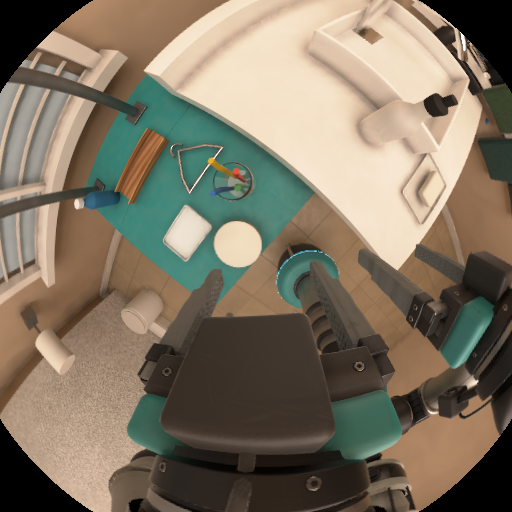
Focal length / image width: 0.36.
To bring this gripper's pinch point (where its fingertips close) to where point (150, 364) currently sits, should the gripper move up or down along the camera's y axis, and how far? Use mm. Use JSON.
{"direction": "down", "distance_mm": 33}

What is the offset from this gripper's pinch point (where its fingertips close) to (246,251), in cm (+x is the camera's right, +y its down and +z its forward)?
(-3.3, -2.8, 29.8)

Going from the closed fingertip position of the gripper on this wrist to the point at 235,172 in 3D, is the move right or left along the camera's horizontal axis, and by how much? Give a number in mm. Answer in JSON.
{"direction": "left", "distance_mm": 38}

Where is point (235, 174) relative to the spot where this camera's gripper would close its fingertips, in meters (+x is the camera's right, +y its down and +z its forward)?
(-0.038, -0.129, 0.067)

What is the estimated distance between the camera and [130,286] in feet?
4.94

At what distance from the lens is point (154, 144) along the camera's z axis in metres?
0.40

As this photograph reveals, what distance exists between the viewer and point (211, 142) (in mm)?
406

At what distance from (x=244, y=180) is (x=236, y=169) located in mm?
134

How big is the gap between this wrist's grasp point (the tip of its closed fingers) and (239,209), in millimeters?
335

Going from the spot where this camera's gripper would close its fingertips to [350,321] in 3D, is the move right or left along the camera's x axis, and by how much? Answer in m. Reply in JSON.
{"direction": "right", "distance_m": 0.039}

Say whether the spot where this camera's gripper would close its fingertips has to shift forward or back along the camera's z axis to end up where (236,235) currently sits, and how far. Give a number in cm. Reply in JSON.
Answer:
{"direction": "forward", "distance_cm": 28.4}

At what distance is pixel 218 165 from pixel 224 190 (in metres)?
0.05

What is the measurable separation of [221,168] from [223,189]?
1.37 inches

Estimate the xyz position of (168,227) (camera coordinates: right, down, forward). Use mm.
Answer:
(-258, -84, 494)

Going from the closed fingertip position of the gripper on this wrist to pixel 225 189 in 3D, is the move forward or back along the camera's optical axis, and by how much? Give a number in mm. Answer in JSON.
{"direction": "forward", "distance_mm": 124}

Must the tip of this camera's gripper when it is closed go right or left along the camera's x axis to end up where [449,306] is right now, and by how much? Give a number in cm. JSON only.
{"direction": "right", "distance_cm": 10.6}

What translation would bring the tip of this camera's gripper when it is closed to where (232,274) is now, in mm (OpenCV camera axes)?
(-79, 38, 368)

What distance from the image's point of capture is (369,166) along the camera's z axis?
1.092 ft

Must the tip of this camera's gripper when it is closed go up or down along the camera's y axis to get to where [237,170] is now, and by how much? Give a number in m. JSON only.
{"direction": "up", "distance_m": 0.134}

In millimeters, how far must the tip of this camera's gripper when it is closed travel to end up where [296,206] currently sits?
338
